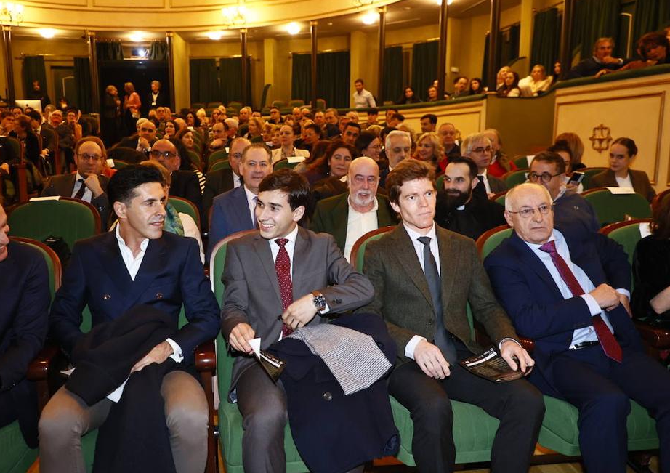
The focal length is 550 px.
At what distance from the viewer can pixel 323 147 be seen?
4.20 metres

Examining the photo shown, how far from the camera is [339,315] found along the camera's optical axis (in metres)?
1.94

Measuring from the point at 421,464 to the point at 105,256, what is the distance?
1252 millimetres

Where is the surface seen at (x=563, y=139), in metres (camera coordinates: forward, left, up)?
(4.13, -1.67, 0.71)

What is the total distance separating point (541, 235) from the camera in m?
2.05

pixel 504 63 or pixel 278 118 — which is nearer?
pixel 278 118

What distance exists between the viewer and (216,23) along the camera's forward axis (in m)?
13.5

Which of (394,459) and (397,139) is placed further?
(397,139)

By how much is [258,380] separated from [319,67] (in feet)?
47.7

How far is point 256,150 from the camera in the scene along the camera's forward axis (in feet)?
11.1

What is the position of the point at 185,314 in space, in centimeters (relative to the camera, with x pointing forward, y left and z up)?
(197, 54, -28)

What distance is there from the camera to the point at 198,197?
4116 mm

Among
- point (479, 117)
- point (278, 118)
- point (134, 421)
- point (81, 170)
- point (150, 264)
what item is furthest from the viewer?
point (278, 118)

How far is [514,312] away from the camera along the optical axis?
1.97 metres

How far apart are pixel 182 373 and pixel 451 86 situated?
1258 cm

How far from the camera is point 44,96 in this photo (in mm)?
13585

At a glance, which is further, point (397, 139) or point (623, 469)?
point (397, 139)

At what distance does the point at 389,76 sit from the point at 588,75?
897cm

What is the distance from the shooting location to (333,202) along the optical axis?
3089 mm

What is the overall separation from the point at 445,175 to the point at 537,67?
583cm

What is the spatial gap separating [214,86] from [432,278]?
48.7 ft

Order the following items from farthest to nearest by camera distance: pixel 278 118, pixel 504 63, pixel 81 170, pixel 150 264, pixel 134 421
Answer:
pixel 504 63
pixel 278 118
pixel 81 170
pixel 150 264
pixel 134 421

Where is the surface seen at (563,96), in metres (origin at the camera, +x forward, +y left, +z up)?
(6.70, -2.71, 1.67)
